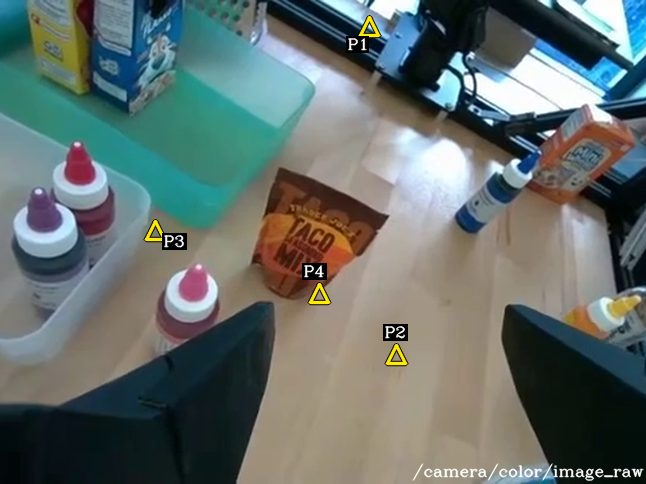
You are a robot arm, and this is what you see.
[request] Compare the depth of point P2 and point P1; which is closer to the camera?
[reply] point P2
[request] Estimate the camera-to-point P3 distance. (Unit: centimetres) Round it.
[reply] 36
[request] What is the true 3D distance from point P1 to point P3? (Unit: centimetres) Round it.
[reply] 47
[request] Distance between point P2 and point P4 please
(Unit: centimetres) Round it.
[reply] 9
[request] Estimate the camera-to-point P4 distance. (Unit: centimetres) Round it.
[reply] 38
